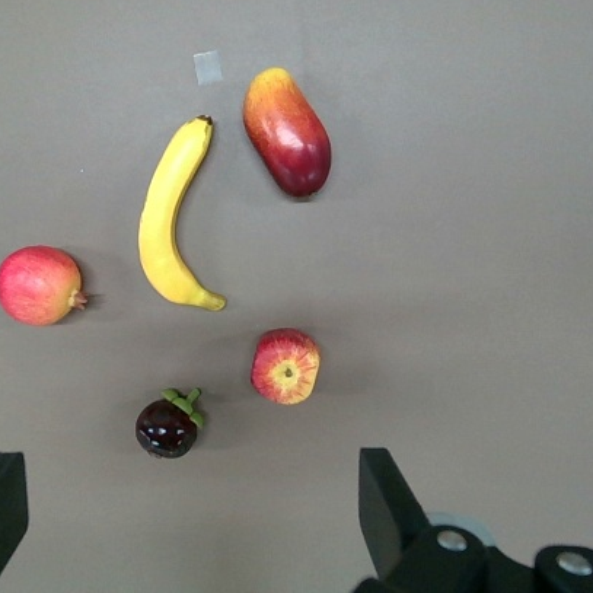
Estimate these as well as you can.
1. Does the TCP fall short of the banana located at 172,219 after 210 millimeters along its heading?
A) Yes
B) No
A) Yes
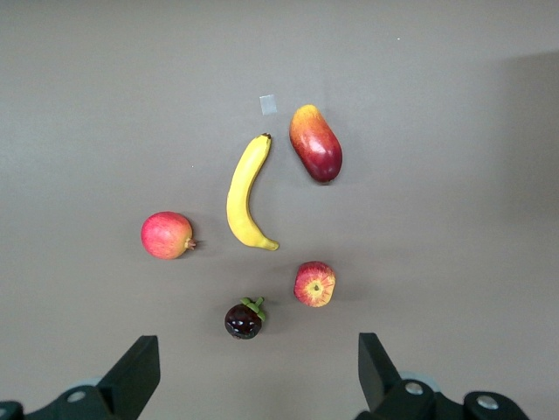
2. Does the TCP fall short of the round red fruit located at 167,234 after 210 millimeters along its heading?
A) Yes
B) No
A) Yes
